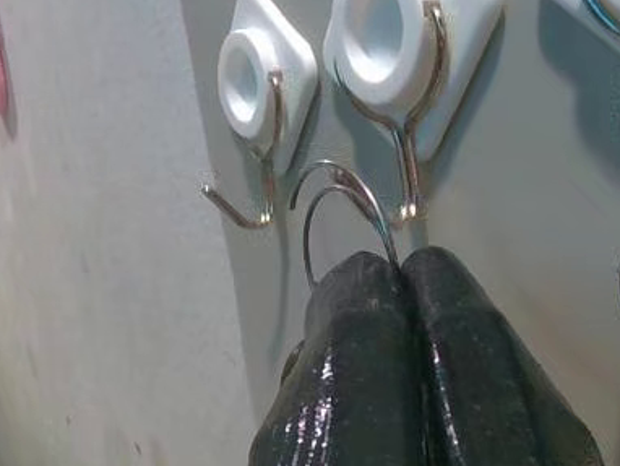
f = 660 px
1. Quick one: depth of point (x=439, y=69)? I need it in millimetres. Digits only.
119
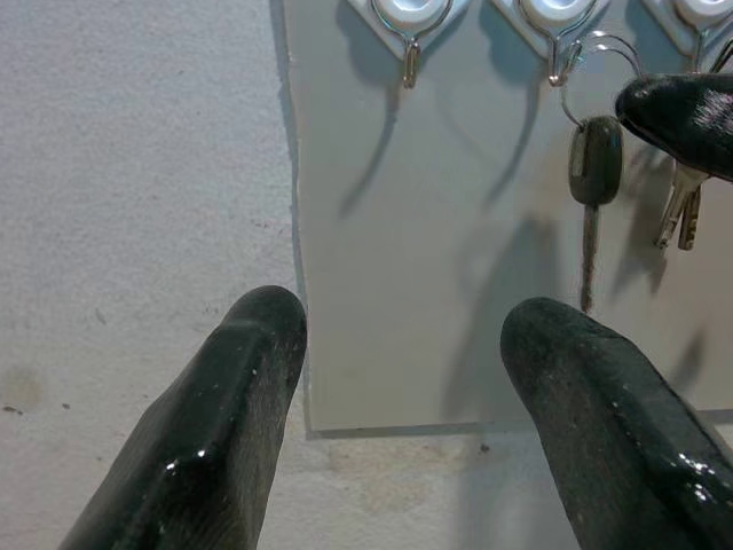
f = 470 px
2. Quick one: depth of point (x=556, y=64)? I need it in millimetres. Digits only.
193
